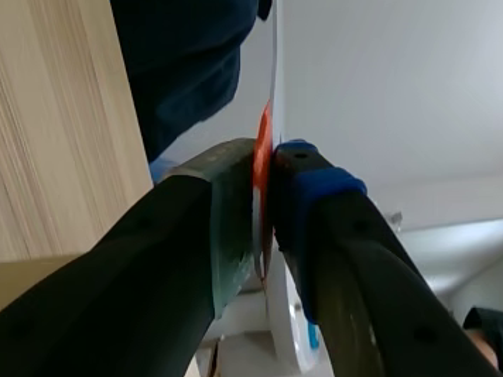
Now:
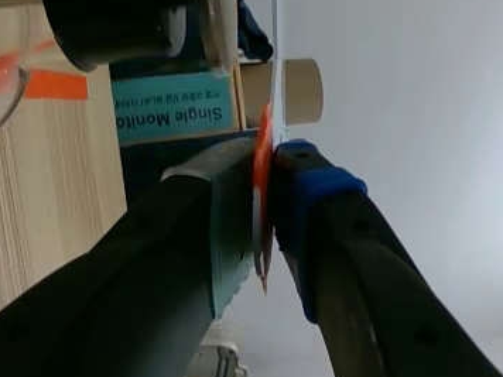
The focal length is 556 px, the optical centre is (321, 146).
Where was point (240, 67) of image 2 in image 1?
out of view
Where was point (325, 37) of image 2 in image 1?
out of view
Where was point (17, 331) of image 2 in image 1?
on the gripper
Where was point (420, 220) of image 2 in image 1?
[427, 60]
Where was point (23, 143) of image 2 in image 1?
out of view
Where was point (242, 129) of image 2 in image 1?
out of view
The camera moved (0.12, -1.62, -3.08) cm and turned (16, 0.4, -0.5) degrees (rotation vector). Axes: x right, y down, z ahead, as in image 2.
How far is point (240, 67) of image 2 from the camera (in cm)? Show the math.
In image 1: out of view, so can't triangulate
Estimated depth ≈ 64.0 cm
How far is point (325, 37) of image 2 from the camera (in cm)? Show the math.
In image 1: out of view, so can't triangulate
Estimated depth ≈ 111.1 cm
